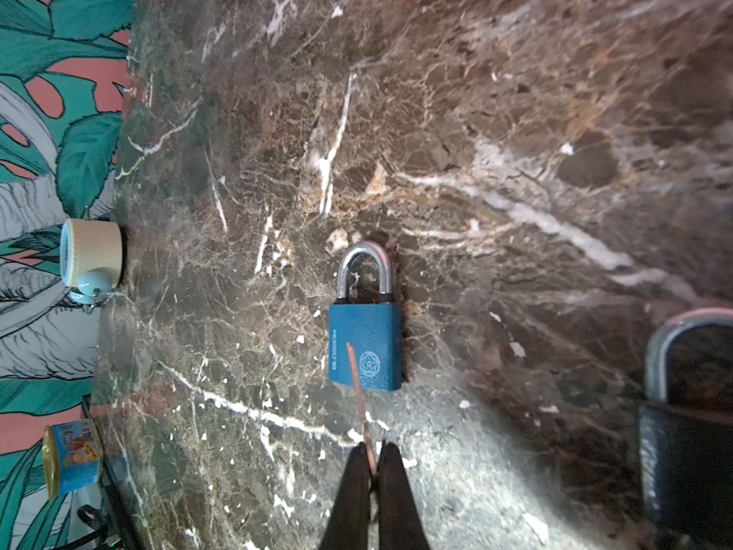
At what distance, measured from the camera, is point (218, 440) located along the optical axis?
0.772 ft

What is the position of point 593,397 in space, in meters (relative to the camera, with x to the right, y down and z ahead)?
(0.070, 0.035, 0.093)

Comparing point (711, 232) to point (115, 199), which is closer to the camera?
point (711, 232)

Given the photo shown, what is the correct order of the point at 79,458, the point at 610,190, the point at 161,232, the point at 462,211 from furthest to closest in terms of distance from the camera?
the point at 79,458
the point at 161,232
the point at 462,211
the point at 610,190

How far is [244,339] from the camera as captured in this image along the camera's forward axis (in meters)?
0.22

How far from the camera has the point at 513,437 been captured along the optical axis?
0.347 ft

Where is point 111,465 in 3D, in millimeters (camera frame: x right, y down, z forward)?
(-345, 241, 412)

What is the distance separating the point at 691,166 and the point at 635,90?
27 mm

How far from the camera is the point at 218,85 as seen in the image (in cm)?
27.1

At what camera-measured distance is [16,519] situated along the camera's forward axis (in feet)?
1.65

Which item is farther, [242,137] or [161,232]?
[161,232]

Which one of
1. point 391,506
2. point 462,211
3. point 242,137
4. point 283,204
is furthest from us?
point 242,137

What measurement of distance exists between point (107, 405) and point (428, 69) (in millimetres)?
556

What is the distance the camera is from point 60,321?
1.638 ft

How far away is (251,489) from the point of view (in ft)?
0.67

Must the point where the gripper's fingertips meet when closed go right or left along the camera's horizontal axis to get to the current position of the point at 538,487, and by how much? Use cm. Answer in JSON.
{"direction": "right", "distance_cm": 5.7}

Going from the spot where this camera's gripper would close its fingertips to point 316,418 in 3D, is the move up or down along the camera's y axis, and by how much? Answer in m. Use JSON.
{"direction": "down", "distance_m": 0.021}

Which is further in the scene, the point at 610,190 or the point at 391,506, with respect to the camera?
the point at 610,190

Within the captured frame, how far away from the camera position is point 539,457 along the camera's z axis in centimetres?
10.1

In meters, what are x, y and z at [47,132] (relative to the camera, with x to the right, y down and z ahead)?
(-0.460, -0.192, 0.455)

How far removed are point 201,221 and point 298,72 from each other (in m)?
0.15

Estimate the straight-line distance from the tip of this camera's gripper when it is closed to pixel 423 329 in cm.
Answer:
5.5

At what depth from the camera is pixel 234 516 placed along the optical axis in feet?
0.71

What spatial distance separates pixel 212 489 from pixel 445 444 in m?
0.21

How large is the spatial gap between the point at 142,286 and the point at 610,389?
44.0 centimetres

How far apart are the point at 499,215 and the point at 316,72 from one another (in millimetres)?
142

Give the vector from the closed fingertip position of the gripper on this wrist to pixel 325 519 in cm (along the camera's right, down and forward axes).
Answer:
(-2.2, 6.7, 6.6)
